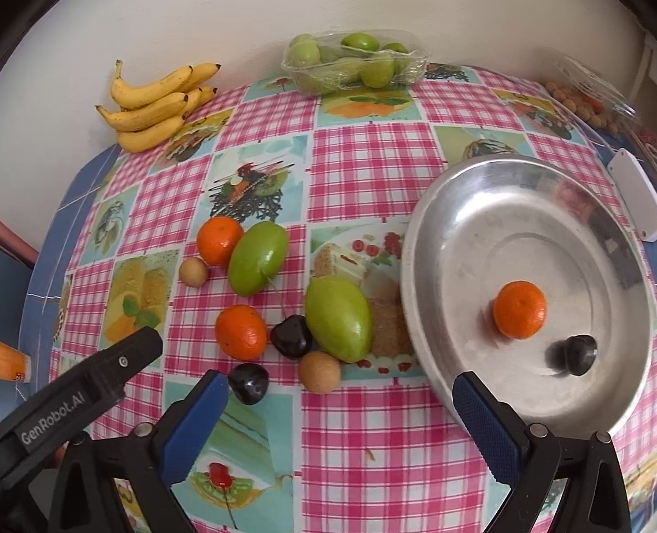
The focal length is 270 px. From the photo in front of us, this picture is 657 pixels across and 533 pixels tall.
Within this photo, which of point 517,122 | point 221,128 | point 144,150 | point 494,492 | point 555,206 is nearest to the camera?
point 494,492

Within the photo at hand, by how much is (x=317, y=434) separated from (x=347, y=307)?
8.5 cm

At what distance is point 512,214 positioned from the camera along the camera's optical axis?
0.610ft

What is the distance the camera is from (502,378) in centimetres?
13.9

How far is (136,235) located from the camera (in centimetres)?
26.3

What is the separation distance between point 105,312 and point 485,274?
0.37 meters

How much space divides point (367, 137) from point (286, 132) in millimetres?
91

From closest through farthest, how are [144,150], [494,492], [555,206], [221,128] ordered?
[494,492] < [555,206] < [221,128] < [144,150]

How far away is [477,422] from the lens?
7.4cm

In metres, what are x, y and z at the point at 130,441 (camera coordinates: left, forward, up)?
(0.060, 0.051, -0.049)

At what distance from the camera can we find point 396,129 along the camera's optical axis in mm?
249

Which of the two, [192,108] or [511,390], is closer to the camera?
[511,390]

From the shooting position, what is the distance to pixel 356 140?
0.819ft

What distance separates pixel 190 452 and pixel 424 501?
0.14 metres

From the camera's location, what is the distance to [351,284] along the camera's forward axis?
0.521 feet

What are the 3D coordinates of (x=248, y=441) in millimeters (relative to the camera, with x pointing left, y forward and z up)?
(57, 151, -118)

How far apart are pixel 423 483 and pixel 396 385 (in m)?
0.07

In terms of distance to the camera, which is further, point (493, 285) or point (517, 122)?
point (517, 122)

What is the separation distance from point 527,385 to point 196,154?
0.41 m

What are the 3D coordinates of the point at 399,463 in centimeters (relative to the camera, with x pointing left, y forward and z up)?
(-4.3, 13.0, -12.0)

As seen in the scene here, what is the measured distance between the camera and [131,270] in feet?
0.79

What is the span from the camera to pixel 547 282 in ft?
0.52
